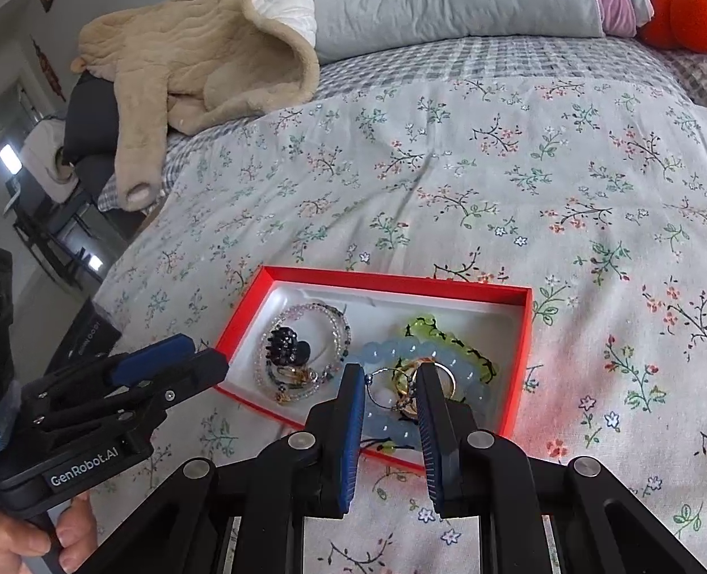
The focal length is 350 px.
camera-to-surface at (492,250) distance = 233 millimetres
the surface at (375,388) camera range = 169 millimetres
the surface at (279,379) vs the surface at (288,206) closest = the surface at (279,379)
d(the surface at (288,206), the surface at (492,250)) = 253 millimetres
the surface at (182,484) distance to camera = 63 millimetres
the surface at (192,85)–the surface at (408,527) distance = 1052 millimetres
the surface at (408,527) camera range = 150 millimetres
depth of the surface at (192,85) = 785 millimetres
